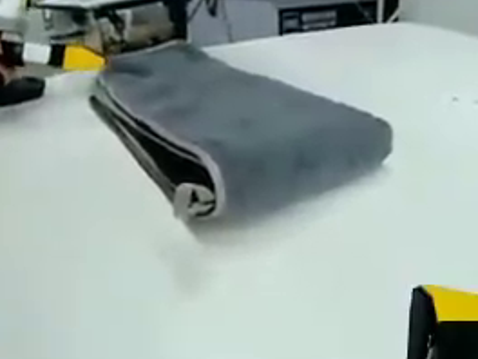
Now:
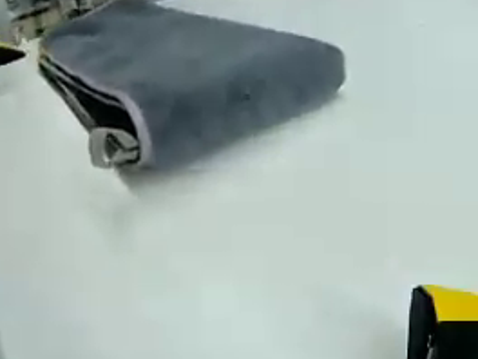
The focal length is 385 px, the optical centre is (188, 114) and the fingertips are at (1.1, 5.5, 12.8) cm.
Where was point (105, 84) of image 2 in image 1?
[179, 136]
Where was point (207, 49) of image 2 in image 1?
[266, 111]
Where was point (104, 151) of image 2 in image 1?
[186, 205]
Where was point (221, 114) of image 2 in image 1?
[287, 178]
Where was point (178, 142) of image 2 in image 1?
[245, 198]
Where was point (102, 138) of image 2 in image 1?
[186, 194]
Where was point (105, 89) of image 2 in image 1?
[180, 143]
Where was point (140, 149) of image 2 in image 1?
[215, 203]
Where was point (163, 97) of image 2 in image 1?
[240, 158]
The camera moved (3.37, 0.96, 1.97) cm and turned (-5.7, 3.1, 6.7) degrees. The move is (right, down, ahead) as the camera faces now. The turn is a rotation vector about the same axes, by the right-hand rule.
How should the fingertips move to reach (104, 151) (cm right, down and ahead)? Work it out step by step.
Same point in image 1: (186, 205)
Lens distortion: small
Corrected for the turn = (186, 205) rotated by (5.7, -3.1, -6.7) degrees = (174, 166)
Parallax in x = 174 - 104 = 70 px
Pixels from centre = 174 - 188 = -14 px
Depth = (focal length * move right - pixels from centre * move ahead) / parallax = (385 * 3.37 - (-14) * 1.97) / 70 = (1297.45 - (-27.58)) / 70 = 1325.03 / 70 = 18.9 cm
Right of the camera = (x - centre x) * depth / focal length = (104 - 188) * 18.9 / 385 = -4.1 cm
Down from the camera = (y - centre y) * depth / focal length = (151 - 114) * 18.9 / 385 = 1.8 cm
Offset = (right, down, depth) - fingertips = (-4.1, 1.8, 18.9) - (1.1, 5.5, 12.8) = (-5.2, -3.7, 6.1) cm
Is that point where the fingertips would close? no
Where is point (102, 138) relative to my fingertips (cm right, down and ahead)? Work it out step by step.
Same point in image 1: (186, 194)
Lens distortion: small
Corrected for the turn = (186, 194) rotated by (5.7, -3.1, -6.7) degrees = (172, 156)
Parallax in x = 172 - 102 = 70 px
Pixels from centre = 172 - 188 = -16 px
Depth = (focal length * move right - pixels from centre * move ahead) / parallax = (385 * 3.37 - (-16) * 1.97) / 70 = (1297.45 - (-31.52)) / 70 = 1328.97 / 70 = 19.0 cm
Right of the camera = (x - centre x) * depth / focal length = (102 - 188) * 19.0 / 385 = -4.2 cm
Down from the camera = (y - centre y) * depth / focal length = (138 - 114) * 19.0 / 385 = 1.2 cm
Offset = (right, down, depth) - fingertips = (-4.2, 1.2, 19.0) - (1.1, 5.5, 12.8) = (-5.3, -4.3, 6.2) cm
Is that point where the fingertips would close? no
